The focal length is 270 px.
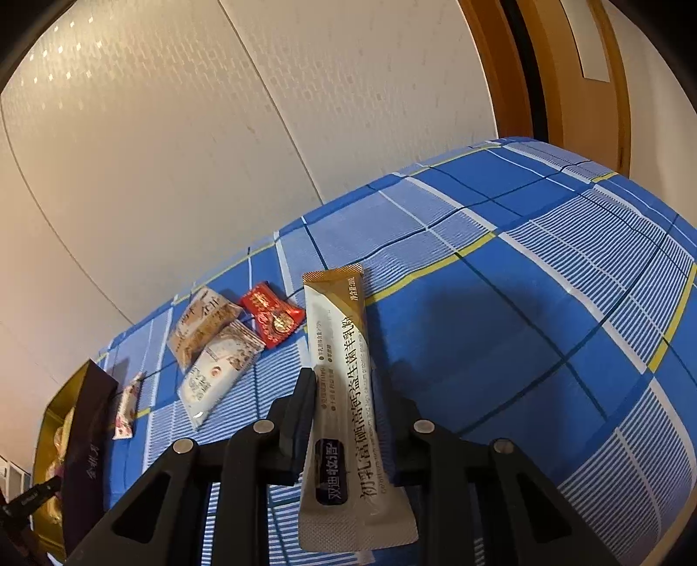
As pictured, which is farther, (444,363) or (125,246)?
(125,246)

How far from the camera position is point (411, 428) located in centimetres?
7.6

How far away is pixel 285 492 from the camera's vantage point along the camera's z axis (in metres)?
0.11

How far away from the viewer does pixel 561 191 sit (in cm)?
18.7

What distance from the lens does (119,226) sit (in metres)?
0.27

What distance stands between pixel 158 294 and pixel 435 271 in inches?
15.93

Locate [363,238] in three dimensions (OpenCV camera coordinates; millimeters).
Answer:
(18, -60, 240)

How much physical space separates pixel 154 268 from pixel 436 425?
42.0cm

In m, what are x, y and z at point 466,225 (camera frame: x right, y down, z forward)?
(0.104, -0.066, 0.202)

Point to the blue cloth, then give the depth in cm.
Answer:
(522, 348), 11.9 cm

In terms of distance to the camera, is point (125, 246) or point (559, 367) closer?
point (559, 367)

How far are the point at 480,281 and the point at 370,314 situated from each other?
0.256ft

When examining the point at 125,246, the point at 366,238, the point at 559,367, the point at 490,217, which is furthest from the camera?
the point at 125,246

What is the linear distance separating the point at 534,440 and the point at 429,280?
12.4 centimetres

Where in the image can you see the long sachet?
(343, 392)

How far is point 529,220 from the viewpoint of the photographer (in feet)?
0.59

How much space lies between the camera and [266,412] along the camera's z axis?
153mm

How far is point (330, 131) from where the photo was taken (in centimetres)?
30.5

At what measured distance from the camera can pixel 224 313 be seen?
21.8cm
